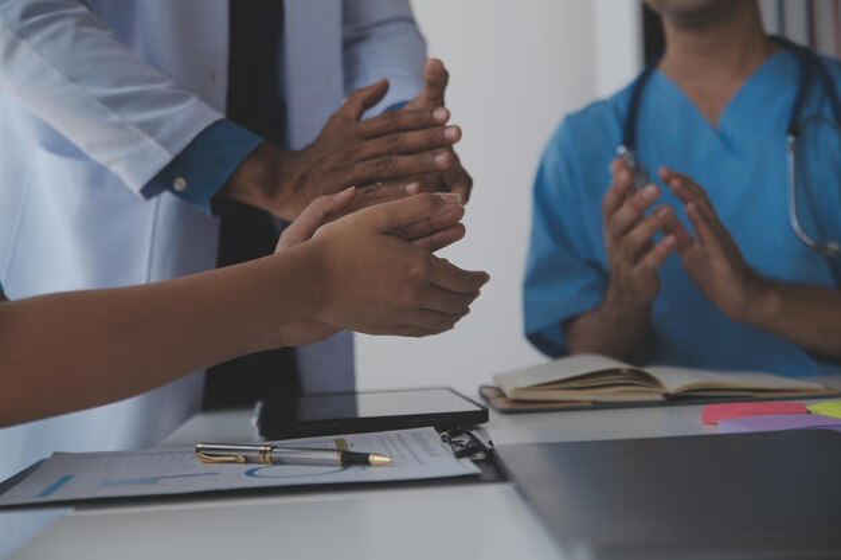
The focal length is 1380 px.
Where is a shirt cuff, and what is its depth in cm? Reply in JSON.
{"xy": [204, 164], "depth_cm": 124.7}
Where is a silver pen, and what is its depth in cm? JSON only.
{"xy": [284, 455], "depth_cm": 93.1}
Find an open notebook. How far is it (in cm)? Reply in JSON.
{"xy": [641, 382], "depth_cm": 118.1}
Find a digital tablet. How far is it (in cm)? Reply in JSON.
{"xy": [367, 411], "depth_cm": 110.1}
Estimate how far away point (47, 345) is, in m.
0.830
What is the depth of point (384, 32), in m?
1.509
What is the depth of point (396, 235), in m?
0.977
